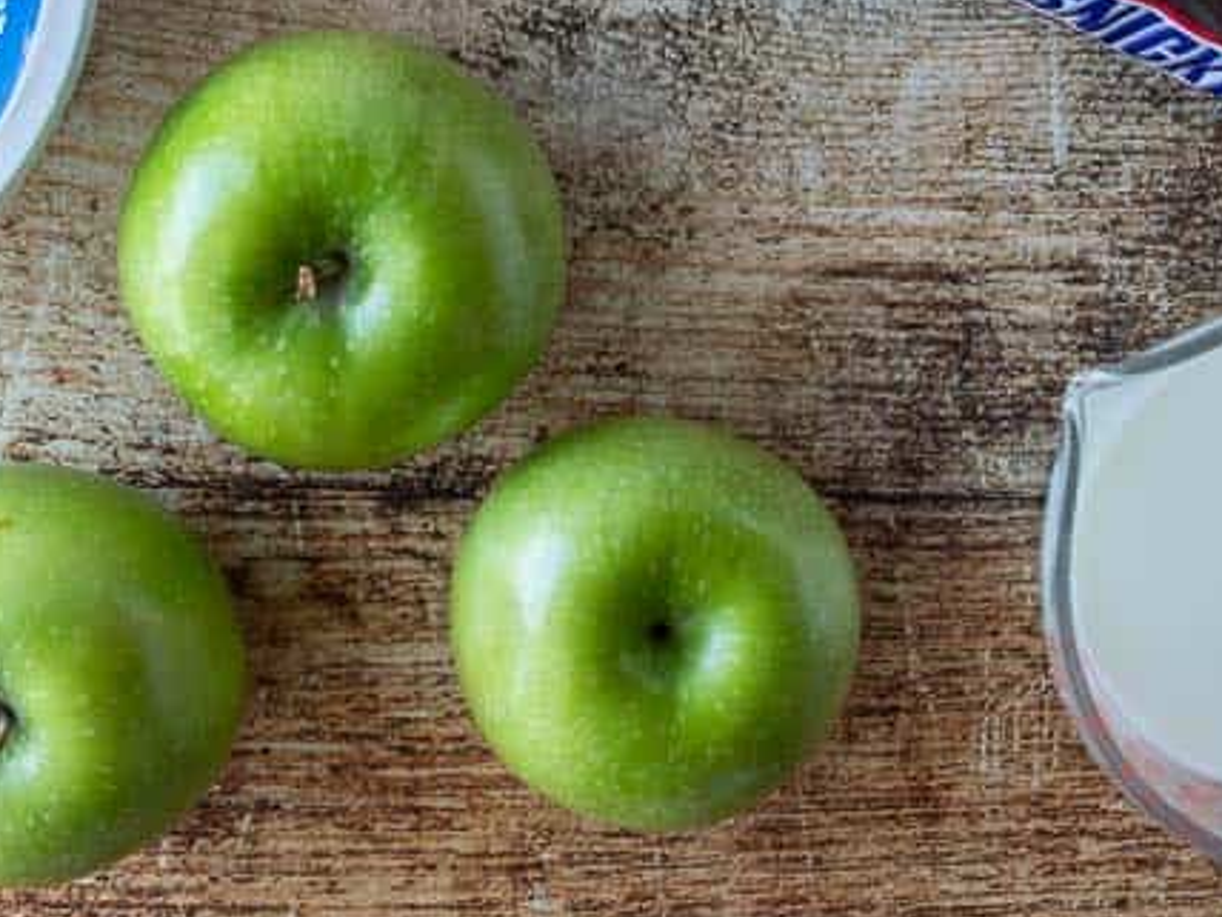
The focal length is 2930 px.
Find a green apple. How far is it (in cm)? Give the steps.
Location: (344, 249)
Opposite edges: (121, 255), (566, 244)
Size in the image = sqrt((566 - 121)^2 + (255 - 244)^2) = 445 px
Real size: about 8.2 cm
Depth = focal length * real size / size in the image = 2930 * 8.2 / 445 = 54.0 cm
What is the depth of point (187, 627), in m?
0.558
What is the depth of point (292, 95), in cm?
53.9
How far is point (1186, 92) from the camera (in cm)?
59.9
